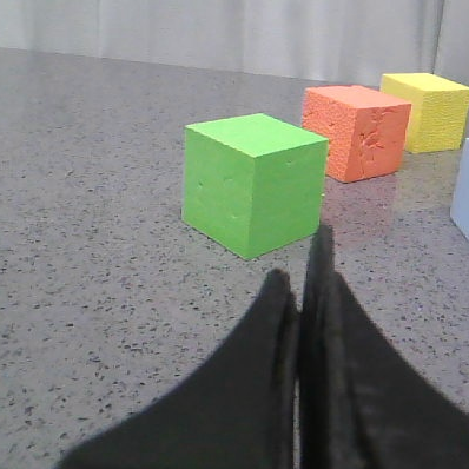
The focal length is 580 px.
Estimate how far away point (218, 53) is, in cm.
76.2
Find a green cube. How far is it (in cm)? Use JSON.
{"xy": [252, 185], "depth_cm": 30.2}
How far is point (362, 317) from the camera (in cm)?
10.0
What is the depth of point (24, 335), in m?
0.24
